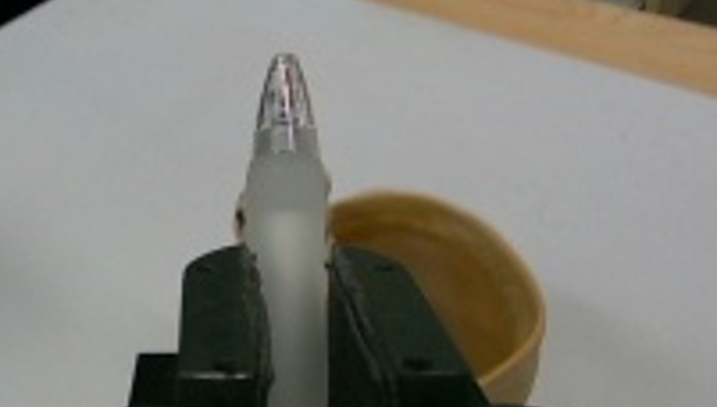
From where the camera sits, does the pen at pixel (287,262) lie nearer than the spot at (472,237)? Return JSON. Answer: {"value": true}
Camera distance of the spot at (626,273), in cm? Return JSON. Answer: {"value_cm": 31.6}
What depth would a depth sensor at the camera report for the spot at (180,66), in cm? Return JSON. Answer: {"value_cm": 44.6}
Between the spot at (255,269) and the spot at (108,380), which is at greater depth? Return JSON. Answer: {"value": "spot at (108,380)"}
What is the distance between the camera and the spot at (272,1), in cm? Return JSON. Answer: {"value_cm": 49.8}
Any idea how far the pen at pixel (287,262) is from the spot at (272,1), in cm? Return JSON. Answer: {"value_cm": 43.3}
